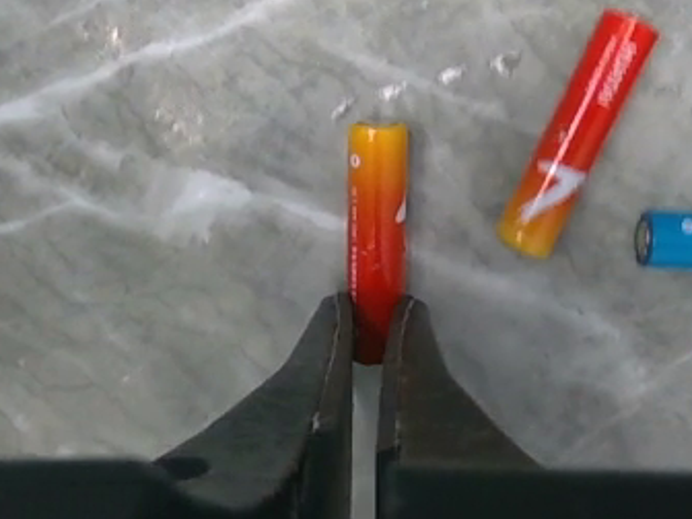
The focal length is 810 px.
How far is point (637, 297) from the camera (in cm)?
15.1
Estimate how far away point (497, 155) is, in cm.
14.5
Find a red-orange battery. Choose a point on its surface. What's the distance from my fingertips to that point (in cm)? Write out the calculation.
Where the fingertips would meet: at (375, 319), depth: about 14.9 cm
Red-orange battery: at (534, 221), depth: about 13.8 cm
Ahead = object depth - fingertip depth = 13.8 - 14.9 = -1.1 cm
Right of the fingertips: about 2.7 cm
Down from the fingertips: about -1.8 cm
Straight-line distance = sqrt(ahead^2 + right^2 + down^2) = sqrt((-1.1)^2 + 2.7^2 + (-1.8)^2) = 3.4 cm
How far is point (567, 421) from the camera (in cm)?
15.7
